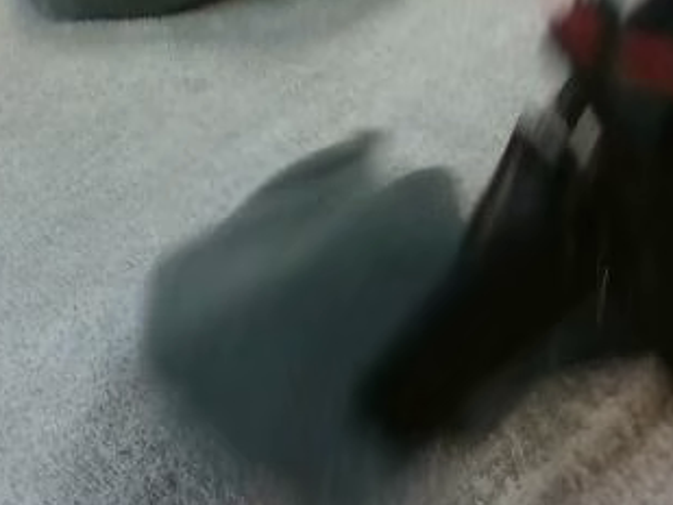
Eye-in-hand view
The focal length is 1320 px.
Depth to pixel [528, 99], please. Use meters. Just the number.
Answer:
0.640
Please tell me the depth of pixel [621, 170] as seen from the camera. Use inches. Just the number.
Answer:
12.4
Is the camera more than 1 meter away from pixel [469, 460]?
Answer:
No.
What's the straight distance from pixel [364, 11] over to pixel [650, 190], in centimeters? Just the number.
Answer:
38.0
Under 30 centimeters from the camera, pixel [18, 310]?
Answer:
No.
